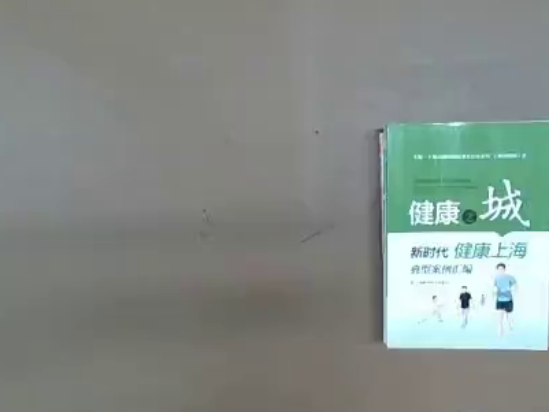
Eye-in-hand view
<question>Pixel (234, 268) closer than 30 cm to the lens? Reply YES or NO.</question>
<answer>NO</answer>
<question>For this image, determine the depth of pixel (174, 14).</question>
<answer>The camera is 60.4 cm from pixel (174, 14).</answer>
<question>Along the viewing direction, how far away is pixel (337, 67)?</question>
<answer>Around 58.1 cm.</answer>
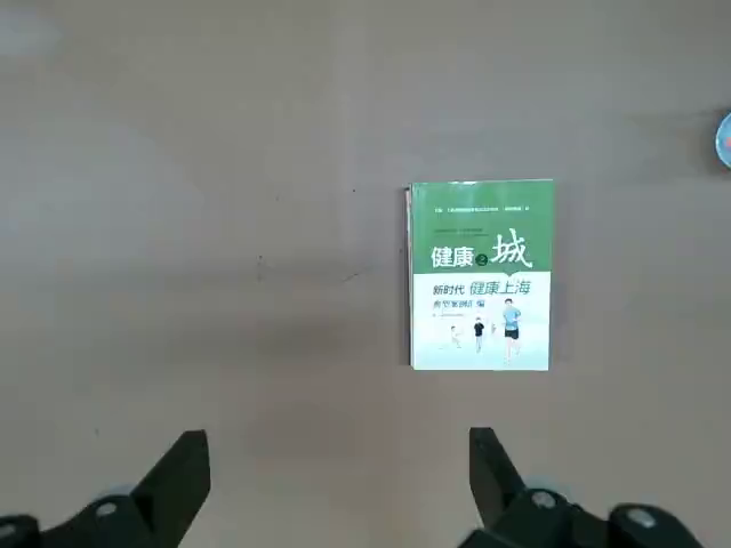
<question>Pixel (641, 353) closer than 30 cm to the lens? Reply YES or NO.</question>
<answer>NO</answer>
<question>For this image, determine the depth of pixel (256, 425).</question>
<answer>The camera is 63.7 cm from pixel (256, 425).</answer>
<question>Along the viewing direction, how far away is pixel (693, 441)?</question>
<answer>Around 61.4 cm.</answer>
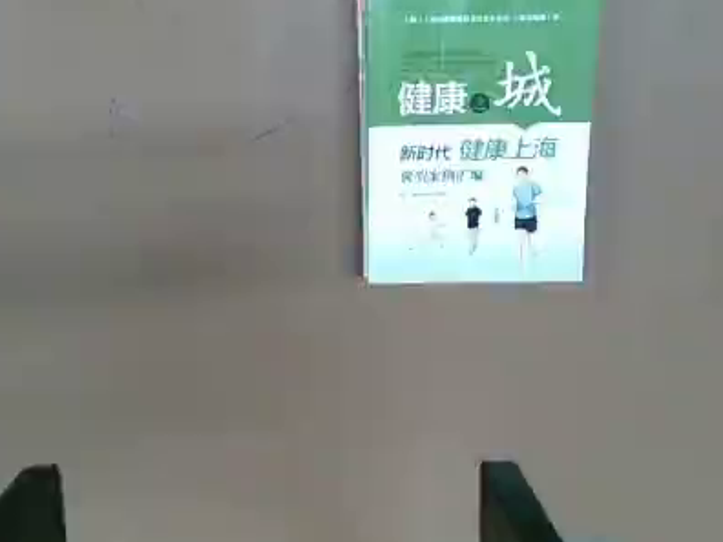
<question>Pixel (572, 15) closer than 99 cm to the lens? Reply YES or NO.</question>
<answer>YES</answer>
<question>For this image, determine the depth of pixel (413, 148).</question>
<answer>The camera is 54.5 cm from pixel (413, 148).</answer>
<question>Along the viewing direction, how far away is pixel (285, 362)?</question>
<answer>Around 63.5 cm.</answer>
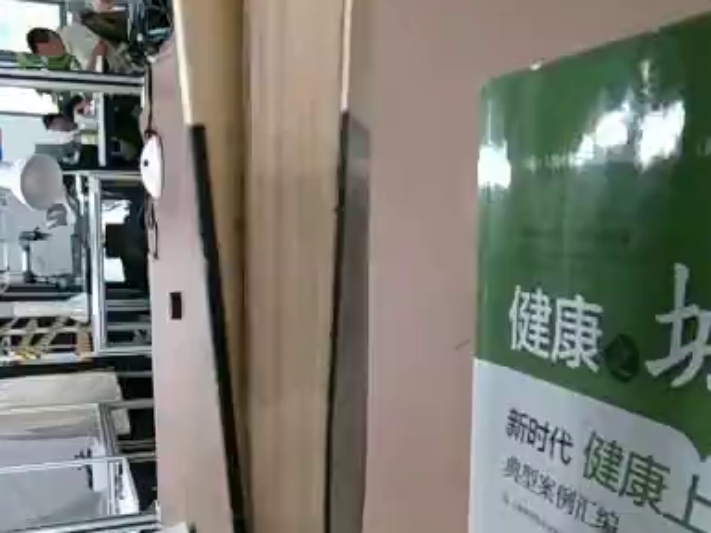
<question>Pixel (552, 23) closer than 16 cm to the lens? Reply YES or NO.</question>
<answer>NO</answer>
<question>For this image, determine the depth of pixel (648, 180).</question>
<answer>The camera is 21.2 cm from pixel (648, 180).</answer>
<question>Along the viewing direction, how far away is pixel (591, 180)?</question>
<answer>Around 23.6 cm.</answer>
